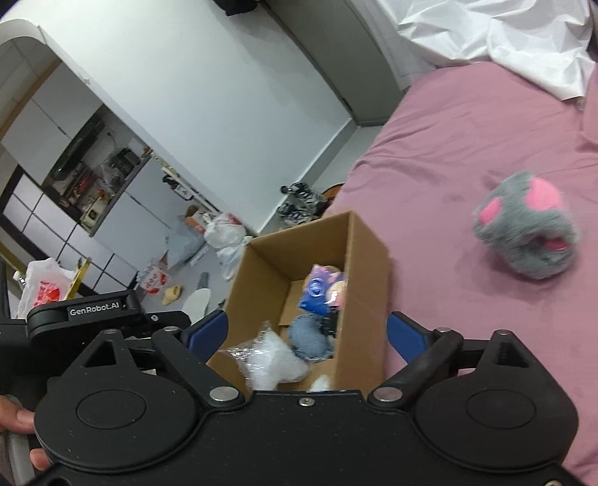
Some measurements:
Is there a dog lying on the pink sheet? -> No, there isn't.
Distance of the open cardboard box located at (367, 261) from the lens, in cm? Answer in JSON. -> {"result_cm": 24.4}
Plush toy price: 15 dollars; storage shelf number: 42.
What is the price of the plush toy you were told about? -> The plush toy's price is 15 dollars.
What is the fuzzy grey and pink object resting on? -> The fuzzy grey and pink object is on the pink bed.
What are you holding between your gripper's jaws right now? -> Nothing, the jaws are empty.
